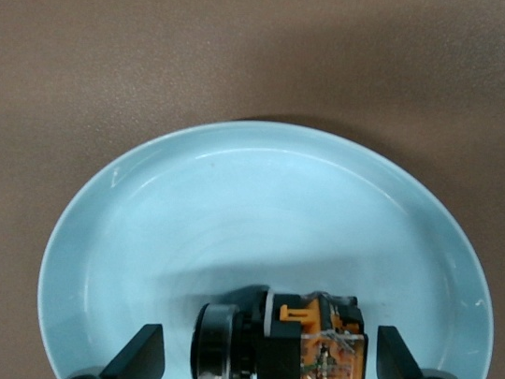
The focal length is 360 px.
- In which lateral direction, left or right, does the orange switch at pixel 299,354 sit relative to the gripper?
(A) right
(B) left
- A
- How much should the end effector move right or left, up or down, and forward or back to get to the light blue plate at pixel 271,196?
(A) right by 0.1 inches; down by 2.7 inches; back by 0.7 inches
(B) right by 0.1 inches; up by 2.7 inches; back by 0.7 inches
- B
